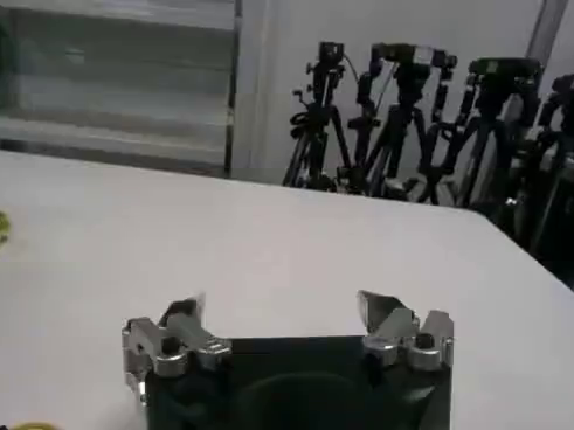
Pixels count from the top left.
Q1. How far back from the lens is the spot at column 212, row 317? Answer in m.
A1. The spot at column 212, row 317 sits about 0.319 m away.

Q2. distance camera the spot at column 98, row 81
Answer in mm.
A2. Around 1428 mm.

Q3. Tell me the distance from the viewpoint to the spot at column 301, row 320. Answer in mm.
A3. Its depth is about 329 mm.

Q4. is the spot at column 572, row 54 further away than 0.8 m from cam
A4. yes

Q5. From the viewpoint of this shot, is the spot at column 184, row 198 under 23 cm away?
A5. no

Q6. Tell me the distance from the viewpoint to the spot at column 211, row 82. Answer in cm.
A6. Approximately 141.0 cm.

